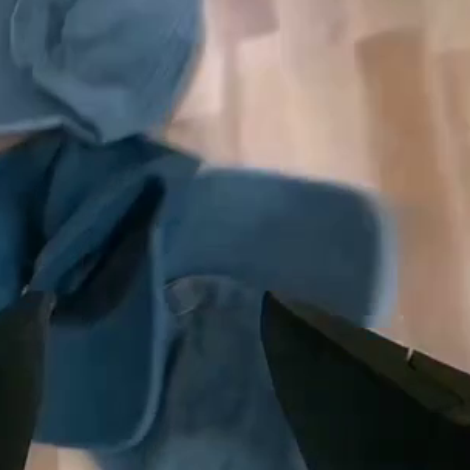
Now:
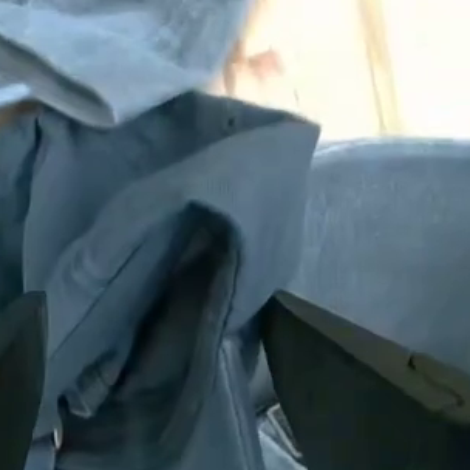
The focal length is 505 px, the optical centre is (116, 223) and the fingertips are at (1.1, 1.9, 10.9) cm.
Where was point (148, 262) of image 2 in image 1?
[121, 209]
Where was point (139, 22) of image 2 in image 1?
[122, 95]
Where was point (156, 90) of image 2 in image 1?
[126, 131]
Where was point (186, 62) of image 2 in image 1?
[143, 120]
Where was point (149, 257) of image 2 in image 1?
[122, 206]
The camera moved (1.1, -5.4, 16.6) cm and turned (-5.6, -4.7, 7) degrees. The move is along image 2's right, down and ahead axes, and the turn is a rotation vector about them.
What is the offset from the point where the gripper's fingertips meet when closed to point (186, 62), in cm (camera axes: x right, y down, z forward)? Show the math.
In image 1: (143, 120)
Lens distortion: small, but the point shifts too little to triangulate reliably
Depth ≈ 18.2 cm
Right of the camera = (x − centre x) × depth ÷ focal length = (186 − 116) × 18.2 ÷ 505 = 2.5 cm
Down from the camera = (y − centre y) × depth ÷ focal length = (62 − 223) × 18.2 ÷ 505 = -5.8 cm
Offset = (right, down, depth) − fingertips = (2.5, -5.8, 18.2) − (1.1, 1.9, 10.9) = (1.4, -7.7, 7.3) cm
Between the fingers? no
